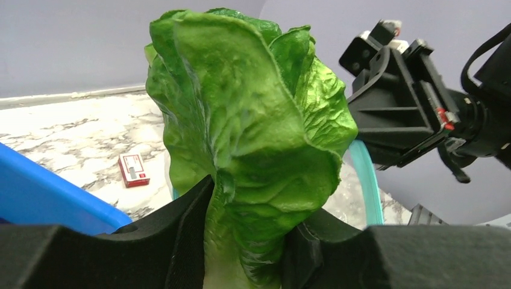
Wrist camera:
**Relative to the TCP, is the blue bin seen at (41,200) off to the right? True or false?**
False.

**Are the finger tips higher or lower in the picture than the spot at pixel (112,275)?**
In the picture, the finger tips appear higher than the spot at pixel (112,275).

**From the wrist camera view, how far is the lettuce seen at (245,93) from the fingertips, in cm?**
8.1 cm, roughly.

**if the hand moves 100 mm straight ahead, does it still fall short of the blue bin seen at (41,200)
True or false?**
False.

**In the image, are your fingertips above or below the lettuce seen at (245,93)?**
In the image, the fingertips are below the lettuce seen at (245,93).

